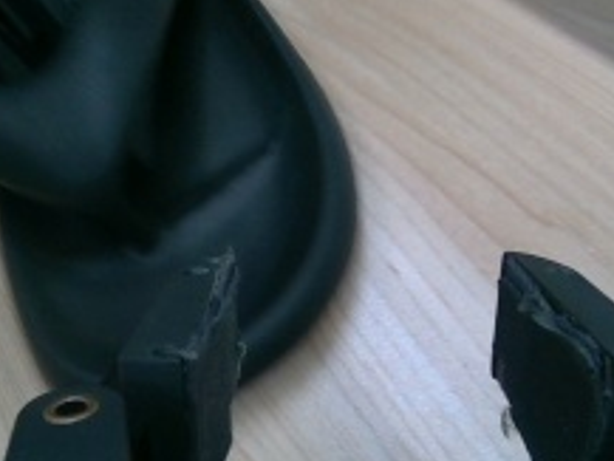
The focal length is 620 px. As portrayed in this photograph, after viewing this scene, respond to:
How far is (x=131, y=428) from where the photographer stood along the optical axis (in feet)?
0.240

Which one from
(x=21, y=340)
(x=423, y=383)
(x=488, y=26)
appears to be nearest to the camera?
(x=423, y=383)

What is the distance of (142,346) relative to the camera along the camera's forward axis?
7.5 centimetres

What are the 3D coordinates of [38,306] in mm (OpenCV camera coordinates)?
(-83, 24, 190)

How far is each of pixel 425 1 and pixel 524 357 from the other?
20.2 centimetres

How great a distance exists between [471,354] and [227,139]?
109mm

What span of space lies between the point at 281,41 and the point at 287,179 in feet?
0.213

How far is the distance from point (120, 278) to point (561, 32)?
7.29 inches

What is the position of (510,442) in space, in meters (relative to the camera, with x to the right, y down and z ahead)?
(0.052, 0.054, 0.153)

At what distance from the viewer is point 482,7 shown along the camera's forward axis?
251 mm

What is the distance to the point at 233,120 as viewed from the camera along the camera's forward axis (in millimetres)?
220

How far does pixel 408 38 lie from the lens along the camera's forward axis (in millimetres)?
245

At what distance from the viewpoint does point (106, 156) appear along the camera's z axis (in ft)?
0.543

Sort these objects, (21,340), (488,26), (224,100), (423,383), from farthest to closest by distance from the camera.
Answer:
(488,26), (224,100), (21,340), (423,383)

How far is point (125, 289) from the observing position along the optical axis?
7.46 inches

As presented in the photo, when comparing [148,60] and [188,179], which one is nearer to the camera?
[148,60]

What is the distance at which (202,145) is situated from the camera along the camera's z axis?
21.4 centimetres

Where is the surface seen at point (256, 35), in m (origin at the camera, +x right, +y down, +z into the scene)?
(-0.019, -0.074, 0.238)

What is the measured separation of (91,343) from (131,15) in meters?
0.095

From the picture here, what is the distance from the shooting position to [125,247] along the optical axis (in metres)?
0.197

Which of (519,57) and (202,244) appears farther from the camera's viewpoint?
(519,57)

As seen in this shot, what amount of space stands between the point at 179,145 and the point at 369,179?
66 mm

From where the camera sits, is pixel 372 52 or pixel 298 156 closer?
pixel 298 156
